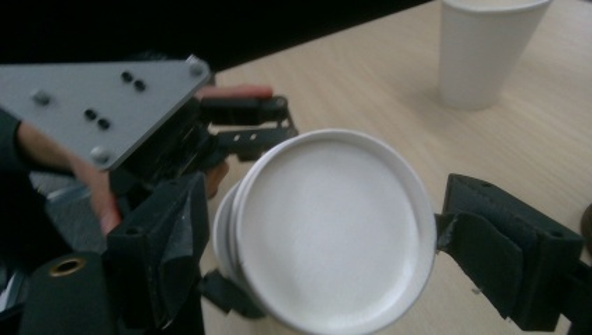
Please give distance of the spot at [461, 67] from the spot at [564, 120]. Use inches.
Approximately 4.4 in.
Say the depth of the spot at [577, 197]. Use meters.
Estimated at 0.238 m.
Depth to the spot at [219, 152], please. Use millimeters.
The spot at [219, 152] sits about 186 mm away.
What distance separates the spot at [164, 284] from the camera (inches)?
The depth is 2.6 in.
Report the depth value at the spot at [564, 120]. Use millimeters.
Somewhere near 293 mm.
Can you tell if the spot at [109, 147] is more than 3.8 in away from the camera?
Yes
